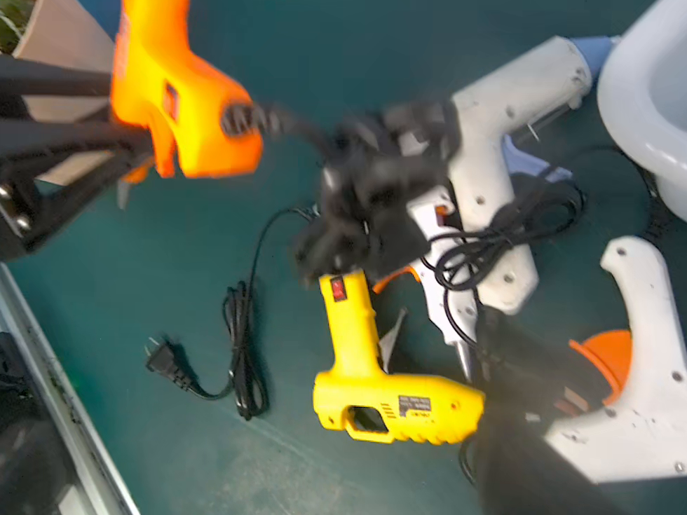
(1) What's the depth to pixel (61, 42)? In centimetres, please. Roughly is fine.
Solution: Pixel (61, 42) sits about 38 centimetres away.
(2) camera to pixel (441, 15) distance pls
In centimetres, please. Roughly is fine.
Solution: Somewhere near 43 centimetres.
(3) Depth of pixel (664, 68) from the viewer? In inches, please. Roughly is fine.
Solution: Roughly 10 inches.
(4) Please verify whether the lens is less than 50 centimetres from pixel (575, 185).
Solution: Yes.
